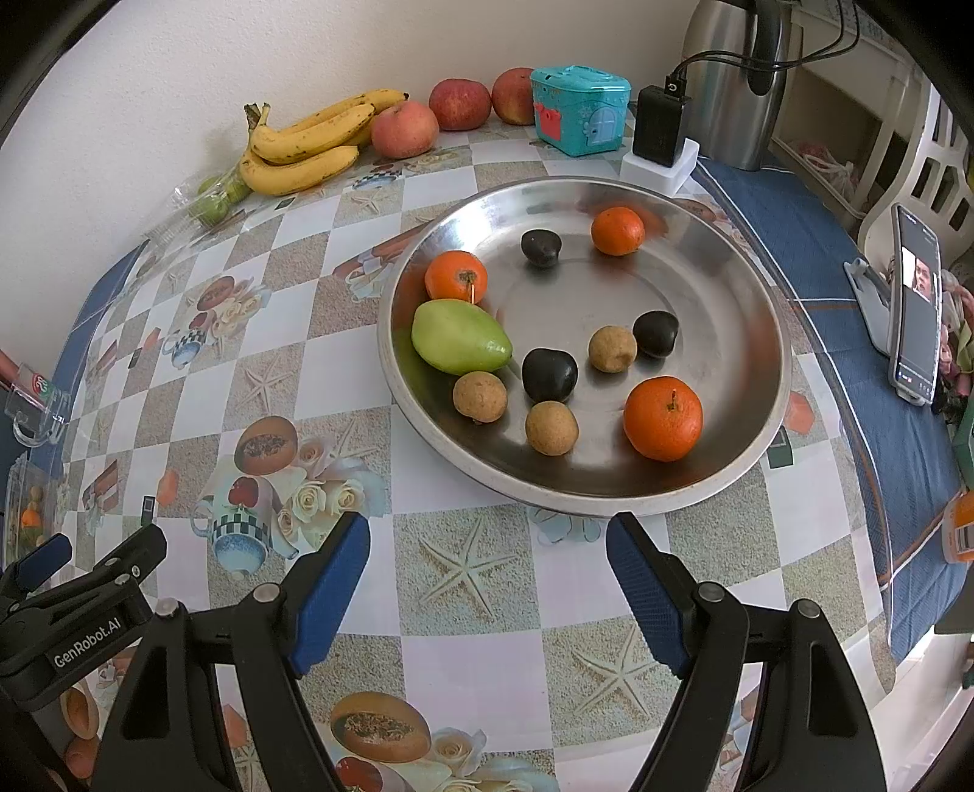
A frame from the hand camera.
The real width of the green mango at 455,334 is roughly 1.9in.
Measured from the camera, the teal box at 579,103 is 9.2in away.
